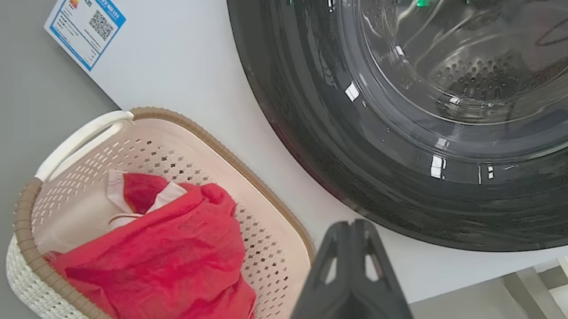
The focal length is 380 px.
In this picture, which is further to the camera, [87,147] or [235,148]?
[235,148]

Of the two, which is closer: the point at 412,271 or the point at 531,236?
the point at 531,236

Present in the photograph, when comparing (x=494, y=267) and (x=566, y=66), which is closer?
(x=566, y=66)

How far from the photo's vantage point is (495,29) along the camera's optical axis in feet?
1.01

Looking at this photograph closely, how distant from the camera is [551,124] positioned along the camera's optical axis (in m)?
0.32

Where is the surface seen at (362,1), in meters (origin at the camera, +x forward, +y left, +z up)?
(0.347, -0.073, 0.148)

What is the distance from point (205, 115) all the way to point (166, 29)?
3.93 inches

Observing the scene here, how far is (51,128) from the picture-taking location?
482mm

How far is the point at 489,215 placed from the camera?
0.35 meters

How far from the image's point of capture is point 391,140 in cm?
37.4

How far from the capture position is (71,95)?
0.52 meters

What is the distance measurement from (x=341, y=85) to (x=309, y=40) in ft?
0.17

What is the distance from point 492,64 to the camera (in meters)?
0.32

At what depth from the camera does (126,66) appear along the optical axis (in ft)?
1.57

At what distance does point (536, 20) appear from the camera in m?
0.29

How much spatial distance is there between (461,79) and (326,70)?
5.14 inches

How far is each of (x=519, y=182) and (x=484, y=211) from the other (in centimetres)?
4.5

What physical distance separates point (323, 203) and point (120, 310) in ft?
0.77

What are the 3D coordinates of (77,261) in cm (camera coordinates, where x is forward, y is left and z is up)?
(32.7, 15.7, -8.0)

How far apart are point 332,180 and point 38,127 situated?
0.33 meters

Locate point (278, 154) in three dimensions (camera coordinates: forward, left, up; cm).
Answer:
(45.8, 0.5, 0.5)
